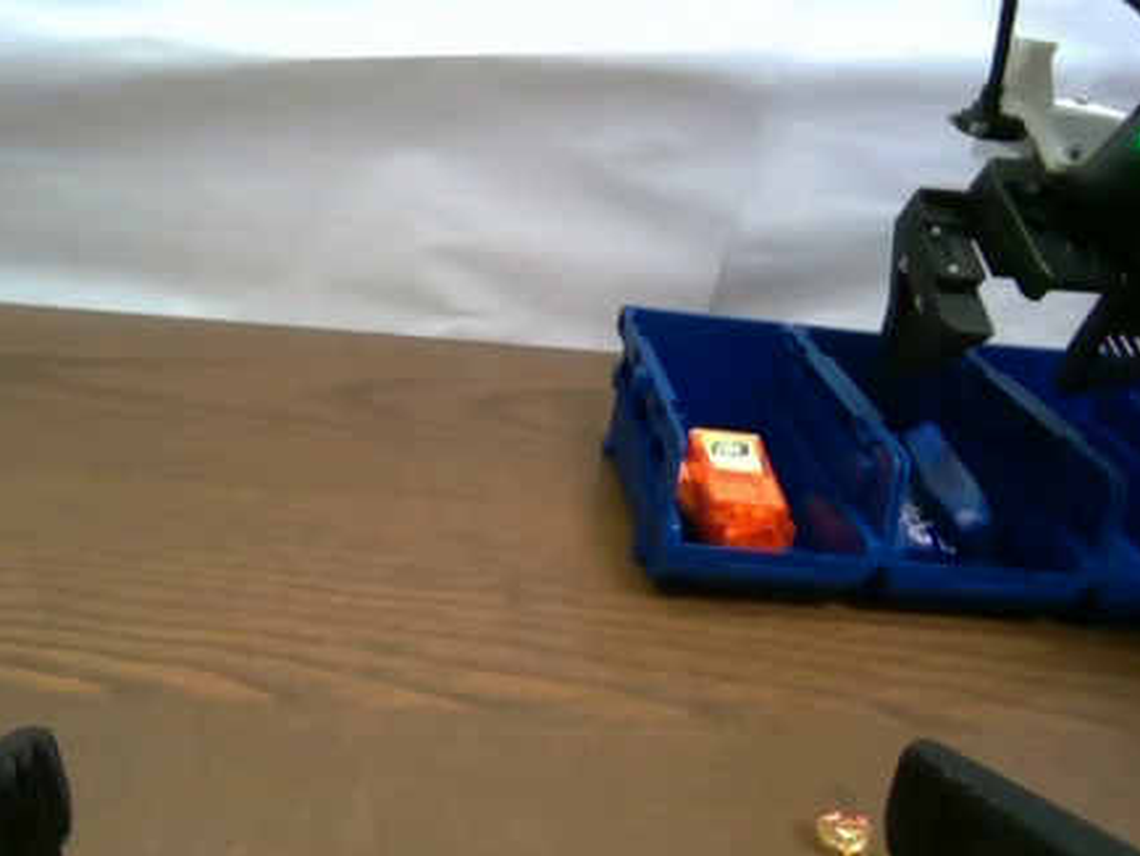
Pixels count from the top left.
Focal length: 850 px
How far away from the viewer does the orange candy sit?
[1] 104.3cm
[2] 63.5cm
[3] 171.1cm
[4] 38.7cm
[4] 38.7cm
width of the orange candy?
[1] 9.8cm
[2] 4.6cm
[2] 4.6cm
